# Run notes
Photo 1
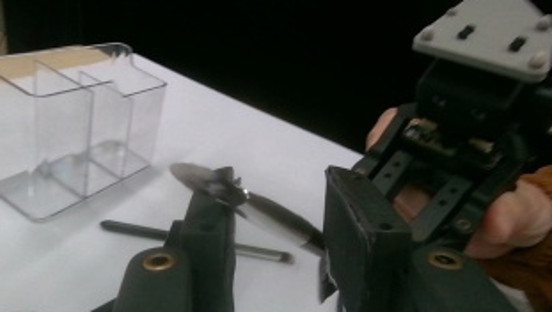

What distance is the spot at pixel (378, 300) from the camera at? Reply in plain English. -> Close to 74 mm.
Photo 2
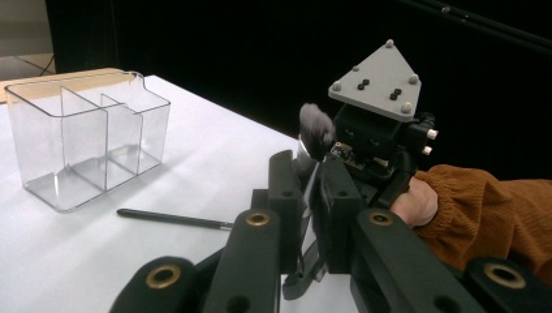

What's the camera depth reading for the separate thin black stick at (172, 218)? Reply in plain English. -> The separate thin black stick at (172, 218) sits about 288 mm away.
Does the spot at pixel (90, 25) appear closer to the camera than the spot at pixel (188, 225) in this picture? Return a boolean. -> False
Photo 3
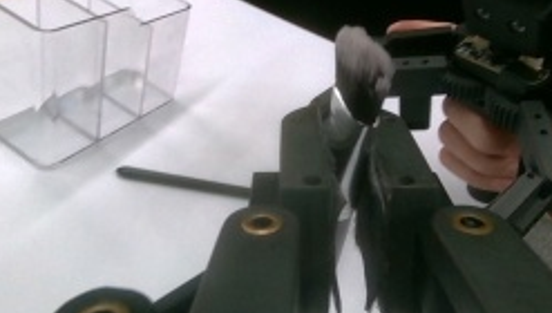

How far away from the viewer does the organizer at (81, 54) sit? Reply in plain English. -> That's 280 mm.
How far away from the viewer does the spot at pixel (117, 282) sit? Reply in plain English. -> 269 mm from the camera.
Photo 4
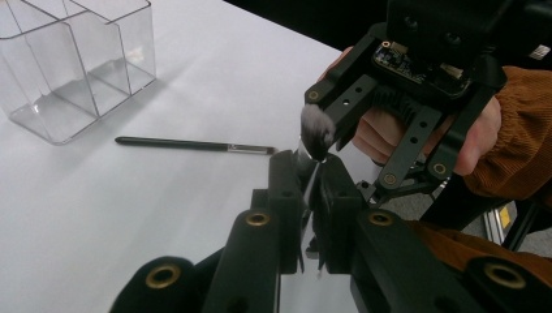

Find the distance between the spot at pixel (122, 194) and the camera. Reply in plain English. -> 230 mm, roughly.
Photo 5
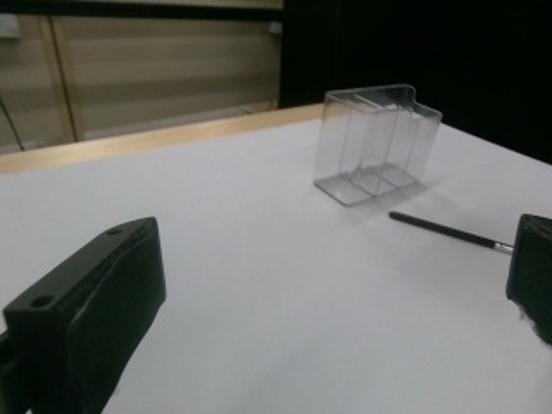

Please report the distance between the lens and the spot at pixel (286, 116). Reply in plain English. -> 650 mm, roughly.
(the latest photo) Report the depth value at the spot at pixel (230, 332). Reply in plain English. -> Maybe 240 mm.
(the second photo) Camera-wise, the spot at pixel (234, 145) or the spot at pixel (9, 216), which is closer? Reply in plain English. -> The spot at pixel (9, 216) is closer.
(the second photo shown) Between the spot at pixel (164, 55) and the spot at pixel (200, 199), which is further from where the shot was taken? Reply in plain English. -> The spot at pixel (164, 55) is deeper.
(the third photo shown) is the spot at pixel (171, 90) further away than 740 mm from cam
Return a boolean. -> False
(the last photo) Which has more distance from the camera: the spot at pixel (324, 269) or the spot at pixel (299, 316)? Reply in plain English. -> The spot at pixel (324, 269) is the more distant one.
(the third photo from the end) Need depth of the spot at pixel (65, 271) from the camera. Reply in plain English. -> The camera is 266 mm from the spot at pixel (65, 271).
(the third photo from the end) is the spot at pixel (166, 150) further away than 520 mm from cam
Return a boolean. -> False
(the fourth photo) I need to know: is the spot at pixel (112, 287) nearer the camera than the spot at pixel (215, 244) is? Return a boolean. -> True
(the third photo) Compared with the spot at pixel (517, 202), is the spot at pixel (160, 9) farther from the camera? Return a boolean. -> True
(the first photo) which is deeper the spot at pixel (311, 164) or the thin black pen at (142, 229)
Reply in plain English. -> I'd go with the spot at pixel (311, 164).
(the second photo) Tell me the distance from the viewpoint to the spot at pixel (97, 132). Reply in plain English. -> 247 mm.
